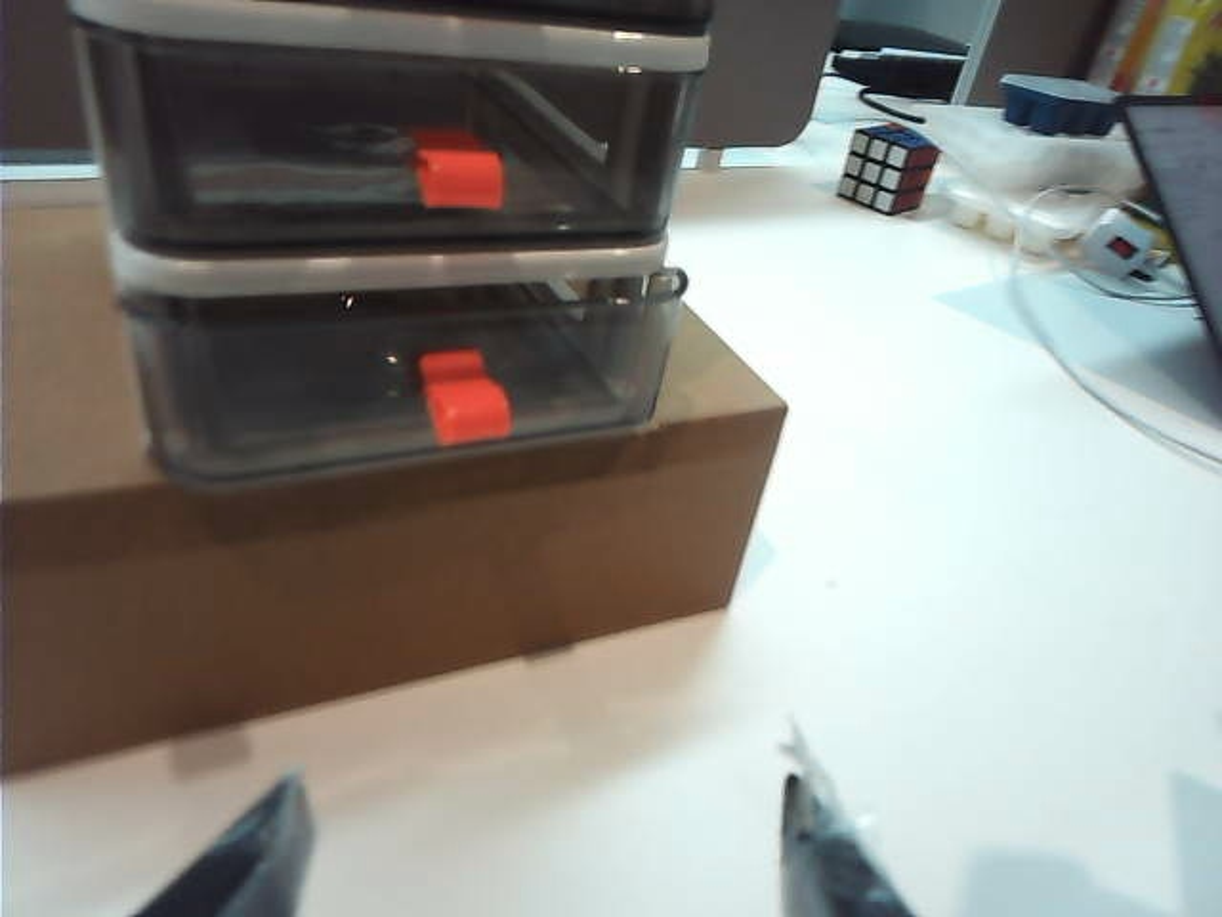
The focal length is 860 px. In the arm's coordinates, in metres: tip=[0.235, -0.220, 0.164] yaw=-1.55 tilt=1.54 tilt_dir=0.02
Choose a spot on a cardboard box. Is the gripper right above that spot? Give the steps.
Cardboard box: pixel (167, 610)
Where the gripper would land: below the picture
Error right in the picture: about -0.102 m
Error up in the picture: about 0.114 m
Picture right, in the arm's axes = (cos(yaw), sin(yaw)) = (cos(-1.55), sin(-1.55)) = (0.021, -1.000)
Picture up, in the arm's axes = (-sin(yaw), cos(yaw)) = (1.000, 0.021)
Move = error right * picture right + error up * picture up = -0.102 * (0.021, -1.000) + 0.114 * (1.000, 0.021) = (0.112, 0.104) m
Target = tip + move = (0.235, -0.220) + (0.112, 0.104) = (0.347, -0.116) m
Distance to move = sqrt(0.112^2 + 0.104^2) = 0.153 m
Lined up (within 0.02 m)? 0.153 >= 0.02, so no
